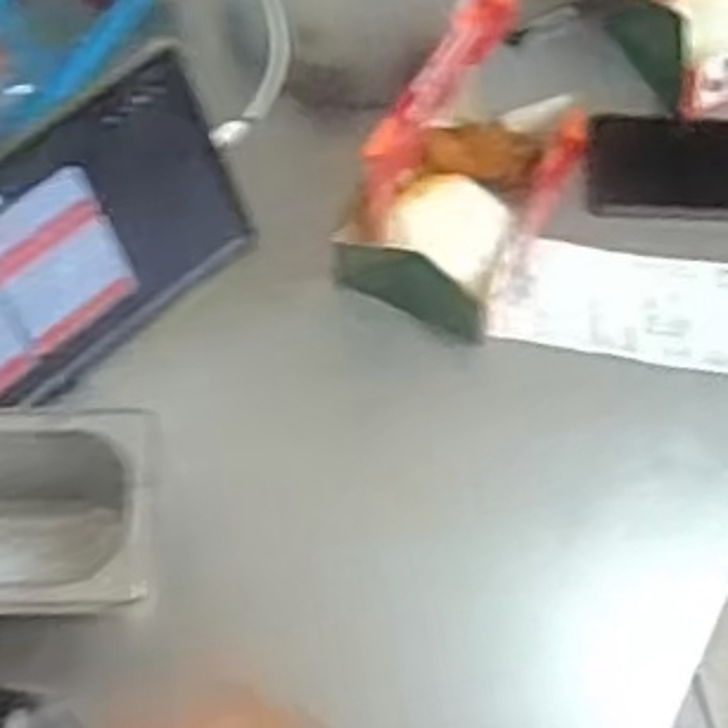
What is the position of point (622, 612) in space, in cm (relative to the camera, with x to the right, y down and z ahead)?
(16.0, 15.3, 83.5)

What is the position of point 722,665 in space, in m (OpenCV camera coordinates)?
(0.418, 0.350, 1.581)

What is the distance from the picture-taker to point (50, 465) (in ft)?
2.583

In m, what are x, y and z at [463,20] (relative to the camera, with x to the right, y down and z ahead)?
(0.060, -0.208, 0.791)

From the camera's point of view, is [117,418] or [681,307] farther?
[681,307]

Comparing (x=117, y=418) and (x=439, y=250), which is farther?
(x=439, y=250)

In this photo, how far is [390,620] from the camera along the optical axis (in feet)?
2.842

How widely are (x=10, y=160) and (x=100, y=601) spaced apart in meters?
0.251

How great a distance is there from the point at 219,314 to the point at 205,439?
0.082 metres

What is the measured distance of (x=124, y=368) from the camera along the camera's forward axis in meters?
0.857

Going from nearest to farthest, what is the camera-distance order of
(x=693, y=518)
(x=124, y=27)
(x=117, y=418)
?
(x=117, y=418) → (x=693, y=518) → (x=124, y=27)

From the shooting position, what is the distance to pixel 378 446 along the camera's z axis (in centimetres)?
87.3

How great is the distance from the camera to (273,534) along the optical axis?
871 mm

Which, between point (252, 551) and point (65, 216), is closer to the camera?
point (65, 216)

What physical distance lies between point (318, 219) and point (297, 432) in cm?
14.0

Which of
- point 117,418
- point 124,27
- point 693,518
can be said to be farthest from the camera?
point 124,27

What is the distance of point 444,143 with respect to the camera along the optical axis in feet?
2.866

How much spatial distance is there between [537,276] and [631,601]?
8.49 inches

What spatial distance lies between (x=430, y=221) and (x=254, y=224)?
11.4cm

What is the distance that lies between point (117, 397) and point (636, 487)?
0.333m

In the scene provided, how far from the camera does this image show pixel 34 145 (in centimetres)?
75.0

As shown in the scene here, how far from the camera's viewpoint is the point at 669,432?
2.704 feet

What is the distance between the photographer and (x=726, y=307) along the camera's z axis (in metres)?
0.861
